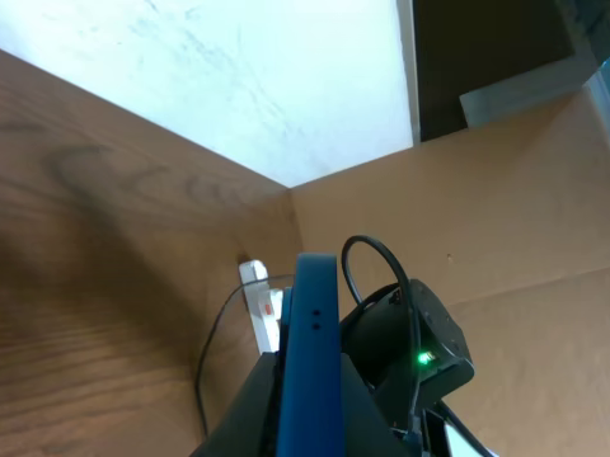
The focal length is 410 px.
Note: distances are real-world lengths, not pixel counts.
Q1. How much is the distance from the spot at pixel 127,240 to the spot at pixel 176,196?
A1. roughly 14.1 cm

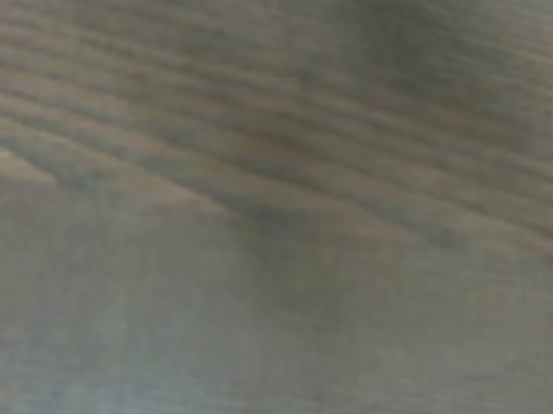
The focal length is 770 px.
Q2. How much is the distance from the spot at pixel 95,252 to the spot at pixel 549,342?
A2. roughly 20.4 cm

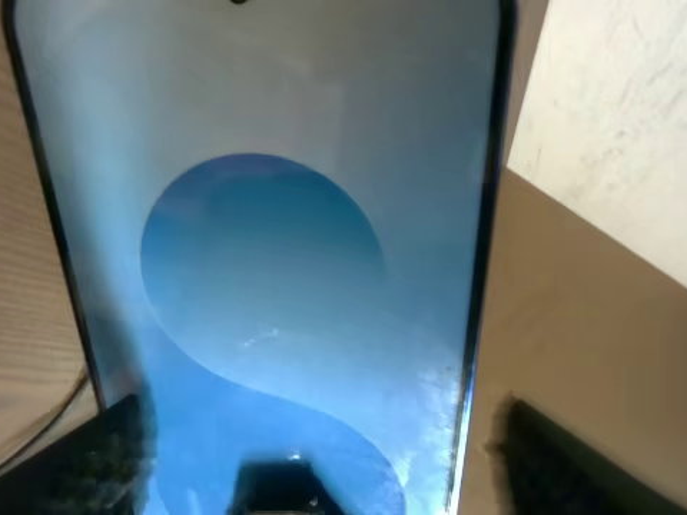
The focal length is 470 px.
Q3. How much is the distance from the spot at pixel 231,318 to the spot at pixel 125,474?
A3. roughly 3.5 cm

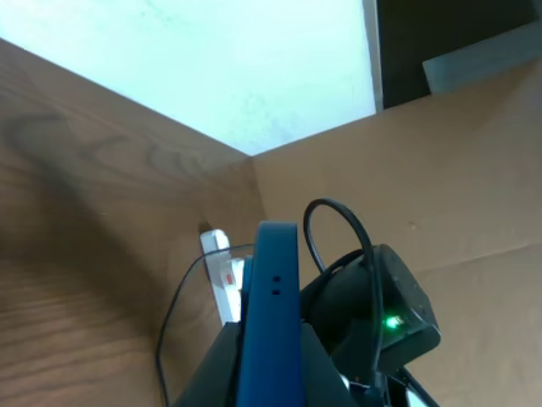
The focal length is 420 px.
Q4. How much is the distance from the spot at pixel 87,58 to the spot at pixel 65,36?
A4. roughly 4.9 cm

